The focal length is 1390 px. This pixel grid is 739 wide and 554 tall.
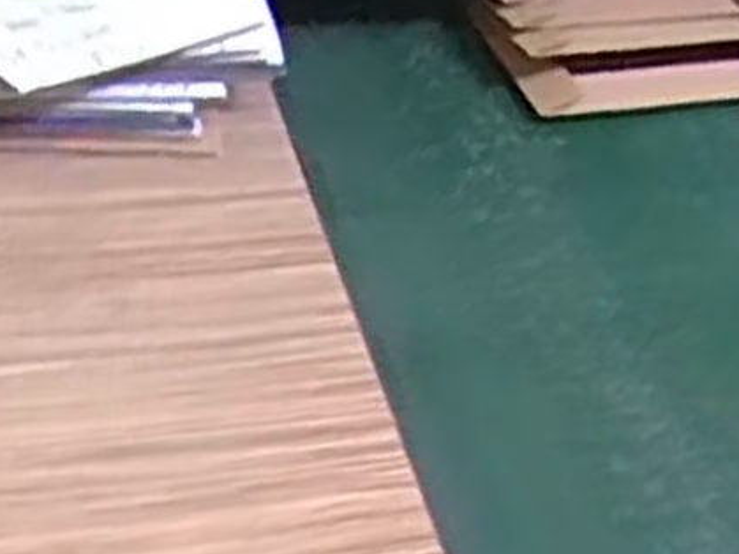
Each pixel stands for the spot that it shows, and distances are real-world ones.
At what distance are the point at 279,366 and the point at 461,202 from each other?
1.119 ft

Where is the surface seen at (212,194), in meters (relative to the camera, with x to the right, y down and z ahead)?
(-0.131, -0.068, 1.173)

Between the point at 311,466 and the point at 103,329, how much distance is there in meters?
0.21

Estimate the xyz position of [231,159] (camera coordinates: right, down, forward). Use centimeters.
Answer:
(-11.8, -10.0, 121.0)

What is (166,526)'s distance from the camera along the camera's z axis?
0.90 metres

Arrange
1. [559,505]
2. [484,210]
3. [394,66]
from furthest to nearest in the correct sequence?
1. [394,66]
2. [484,210]
3. [559,505]

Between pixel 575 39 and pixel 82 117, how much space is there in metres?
0.61

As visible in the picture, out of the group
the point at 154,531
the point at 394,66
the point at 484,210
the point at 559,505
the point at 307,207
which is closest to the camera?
the point at 154,531

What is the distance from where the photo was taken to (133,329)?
3.449 feet

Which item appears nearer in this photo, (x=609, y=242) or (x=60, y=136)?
(x=60, y=136)

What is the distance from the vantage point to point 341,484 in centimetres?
93.9

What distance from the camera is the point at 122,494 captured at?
3.018ft

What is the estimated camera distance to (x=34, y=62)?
1.16 metres

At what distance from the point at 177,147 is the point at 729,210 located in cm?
55.1

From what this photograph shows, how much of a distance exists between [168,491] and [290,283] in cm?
23.0

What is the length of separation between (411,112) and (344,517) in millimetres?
610

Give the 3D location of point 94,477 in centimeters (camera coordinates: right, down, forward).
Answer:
(-18.5, 13.5, 93.4)

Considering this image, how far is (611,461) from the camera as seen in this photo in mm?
1044

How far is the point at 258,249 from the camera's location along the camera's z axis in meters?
1.13

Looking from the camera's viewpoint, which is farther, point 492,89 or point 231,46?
point 492,89

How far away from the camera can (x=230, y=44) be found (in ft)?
4.06

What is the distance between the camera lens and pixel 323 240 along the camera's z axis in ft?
3.72

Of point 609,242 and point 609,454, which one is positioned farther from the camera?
point 609,242
